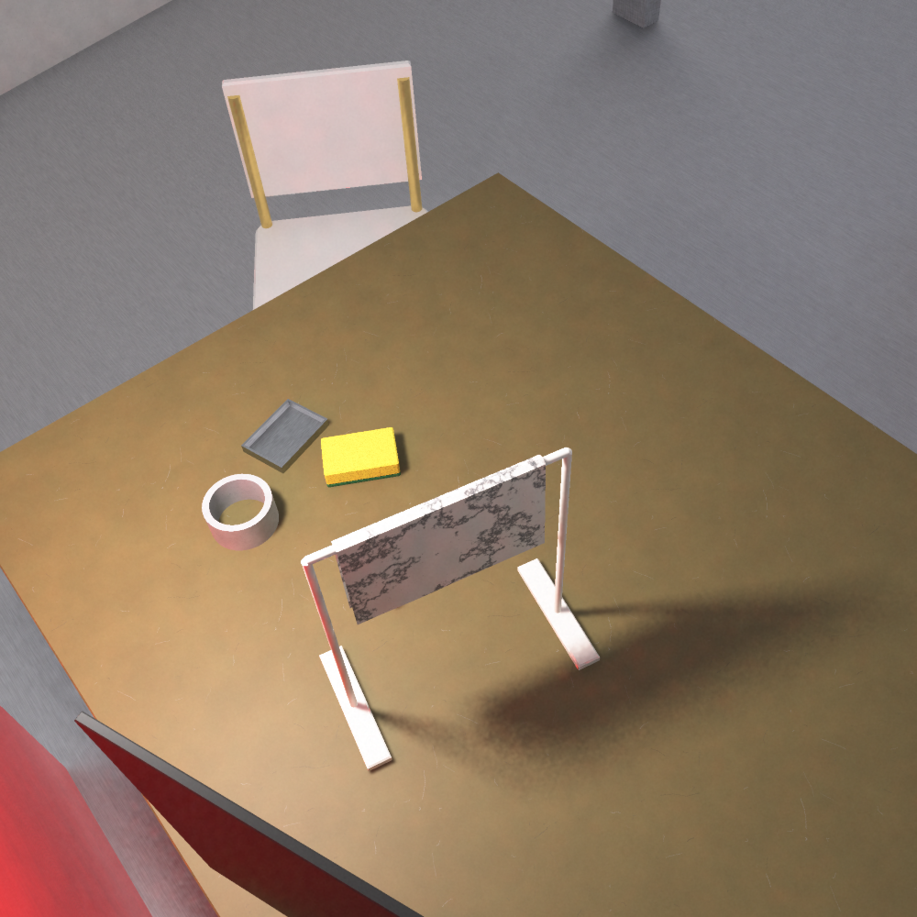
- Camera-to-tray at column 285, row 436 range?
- 1.43 m from the camera.
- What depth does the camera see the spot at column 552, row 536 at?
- The camera is 1.30 m from the spot at column 552, row 536.
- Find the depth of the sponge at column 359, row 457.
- About 1.36 m.
